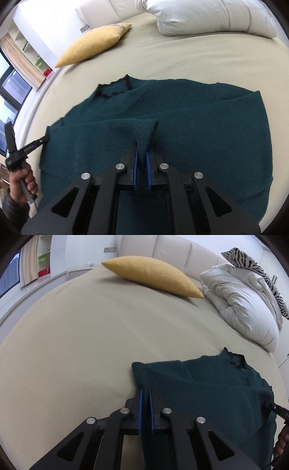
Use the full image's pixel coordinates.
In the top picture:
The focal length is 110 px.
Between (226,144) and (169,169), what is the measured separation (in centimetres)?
8.6

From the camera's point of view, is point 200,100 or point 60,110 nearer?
point 200,100

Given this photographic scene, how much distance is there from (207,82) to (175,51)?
0.406 ft

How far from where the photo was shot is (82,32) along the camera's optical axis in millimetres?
1264

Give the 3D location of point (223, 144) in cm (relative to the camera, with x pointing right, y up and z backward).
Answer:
(9.9, -3.2, -10.4)

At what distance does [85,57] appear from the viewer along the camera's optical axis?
0.460 metres

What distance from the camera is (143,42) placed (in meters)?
0.316

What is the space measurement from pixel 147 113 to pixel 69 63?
23.93 inches

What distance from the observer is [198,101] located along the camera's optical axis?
141mm

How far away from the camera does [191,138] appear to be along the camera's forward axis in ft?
0.397

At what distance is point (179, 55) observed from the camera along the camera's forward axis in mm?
210

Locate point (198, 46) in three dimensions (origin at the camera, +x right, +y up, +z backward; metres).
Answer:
(0.139, 0.173, -0.202)

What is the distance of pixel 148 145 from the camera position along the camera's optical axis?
0.108 m

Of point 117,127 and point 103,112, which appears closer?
point 117,127

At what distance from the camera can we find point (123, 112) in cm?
17.6

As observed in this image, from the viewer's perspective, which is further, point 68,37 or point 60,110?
point 68,37

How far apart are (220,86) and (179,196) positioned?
0.530ft
